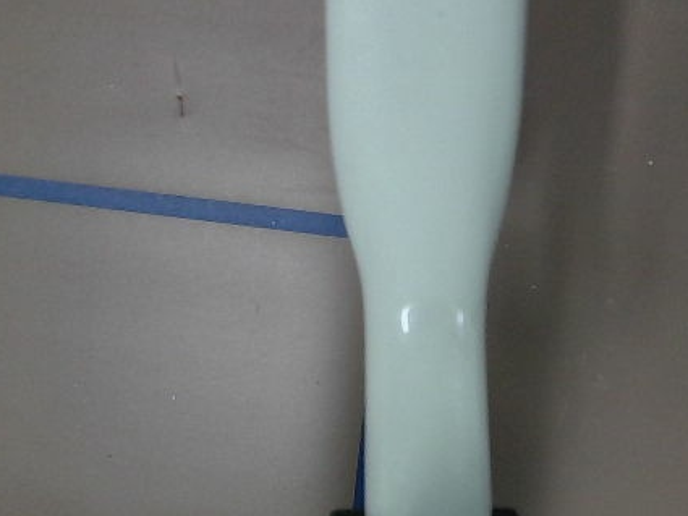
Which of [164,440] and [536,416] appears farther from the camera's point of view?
[164,440]

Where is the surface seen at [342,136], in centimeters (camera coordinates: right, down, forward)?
(0.0, -2.5, 15.3)

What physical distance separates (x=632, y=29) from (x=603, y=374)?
15.0 centimetres

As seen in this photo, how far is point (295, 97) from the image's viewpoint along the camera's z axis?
33.1 cm

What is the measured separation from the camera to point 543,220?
0.327 metres

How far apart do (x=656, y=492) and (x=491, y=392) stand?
0.092 m

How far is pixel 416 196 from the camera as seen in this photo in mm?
147

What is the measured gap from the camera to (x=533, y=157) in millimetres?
323

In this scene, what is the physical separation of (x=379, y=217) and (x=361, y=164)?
1.1 cm

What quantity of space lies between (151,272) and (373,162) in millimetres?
230

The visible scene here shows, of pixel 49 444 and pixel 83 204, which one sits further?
pixel 49 444

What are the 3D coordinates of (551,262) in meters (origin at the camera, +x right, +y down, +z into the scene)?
(0.092, 0.002, 0.330)

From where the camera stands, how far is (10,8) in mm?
340

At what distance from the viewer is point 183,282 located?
355 millimetres

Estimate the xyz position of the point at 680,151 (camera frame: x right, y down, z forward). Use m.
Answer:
(0.142, -0.045, 0.314)

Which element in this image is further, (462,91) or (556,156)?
(556,156)

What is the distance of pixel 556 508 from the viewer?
1.159ft

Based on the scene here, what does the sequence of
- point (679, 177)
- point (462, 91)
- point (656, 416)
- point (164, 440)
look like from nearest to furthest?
point (462, 91), point (679, 177), point (656, 416), point (164, 440)

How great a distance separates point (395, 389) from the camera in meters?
0.145

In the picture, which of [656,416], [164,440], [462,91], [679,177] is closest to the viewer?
[462,91]

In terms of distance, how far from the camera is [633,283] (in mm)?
327

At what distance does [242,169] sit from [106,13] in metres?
0.088

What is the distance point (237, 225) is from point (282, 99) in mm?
60
